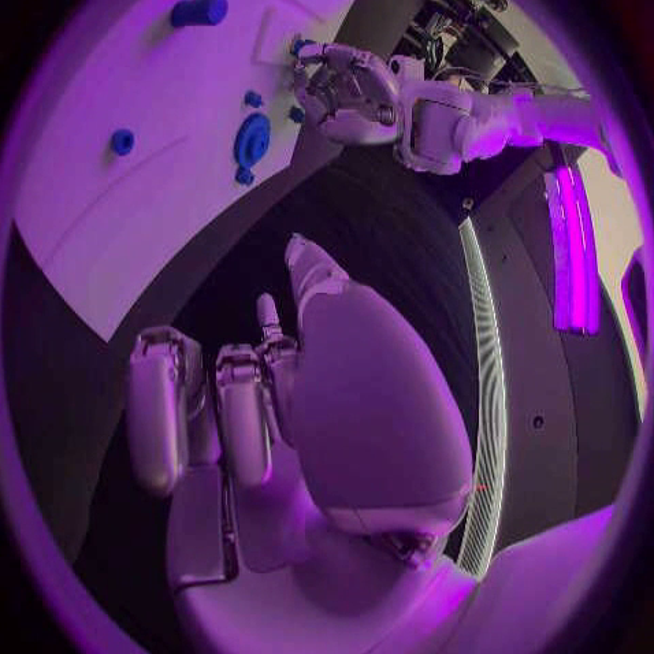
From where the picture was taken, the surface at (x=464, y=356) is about 1127mm away.
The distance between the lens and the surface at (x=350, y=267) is 943mm.
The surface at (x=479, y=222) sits 1775mm from the camera.
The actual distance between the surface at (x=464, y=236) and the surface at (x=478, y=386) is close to 1696mm.
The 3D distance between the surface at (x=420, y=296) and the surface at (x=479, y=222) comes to 1796mm.
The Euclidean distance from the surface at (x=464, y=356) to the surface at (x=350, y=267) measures 994mm.
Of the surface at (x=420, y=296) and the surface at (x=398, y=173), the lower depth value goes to the surface at (x=420, y=296).
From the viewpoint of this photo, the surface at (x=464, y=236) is 1930mm away.
